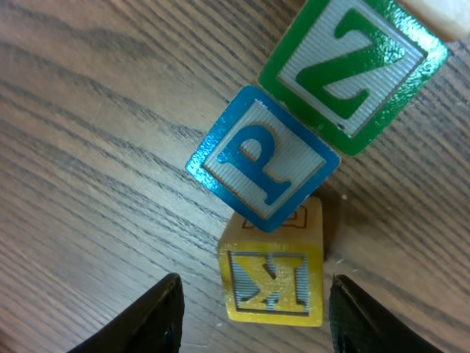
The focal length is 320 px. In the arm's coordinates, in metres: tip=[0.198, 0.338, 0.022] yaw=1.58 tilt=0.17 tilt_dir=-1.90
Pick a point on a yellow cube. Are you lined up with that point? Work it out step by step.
Yellow cube: pixel (271, 261)
Where the gripper would land: (254, 291)
Offset right in the picture ≈ 0.005 m
Offset up in the picture ≈ 0.012 m
Picture right, in the arm's axes = (cos(yaw), sin(yaw)) = (cos(1.58), sin(1.58)) = (-0.009, 1.000)
Picture up, in the arm's axes = (-sin(yaw), cos(yaw)) = (-1.000, -0.009)
Move = offset right * picture right + offset up * picture up = 0.005 * (-0.009, 1.000) + 0.012 * (-1.000, -0.009) = (-0.012, 0.005) m
Goal = tip + move = (0.198, 0.338) + (-0.012, 0.005) = (0.186, 0.343) m
Length of the move = sqrt((-0.012)^2 + 0.005^2) = 0.013 m
Lined up (within 0.02 m)? 0.013 < 0.02, so yes
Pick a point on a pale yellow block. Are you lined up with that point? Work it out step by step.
Pale yellow block: pixel (451, 16)
Where the gripper would land: (254, 291)
Offset right in the picture ≈ 0.039 m
Offset up in the picture ≈ 0.074 m
Picture right, in the arm's axes = (cos(yaw), sin(yaw)) = (cos(1.58), sin(1.58)) = (-0.009, 1.000)
Picture up, in the arm's axes = (-sin(yaw), cos(yaw)) = (-1.000, -0.009)
Move = offset right * picture right + offset up * picture up = 0.039 * (-0.009, 1.000) + 0.074 * (-1.000, -0.009) = (-0.074, 0.038) m
Goal = tip + move = (0.198, 0.338) + (-0.074, 0.038) = (0.124, 0.376) m
Length of the move = sqrt((-0.074)^2 + 0.038^2) = 0.083 m
Lined up (within 0.02 m)? 0.083 >= 0.02, so no
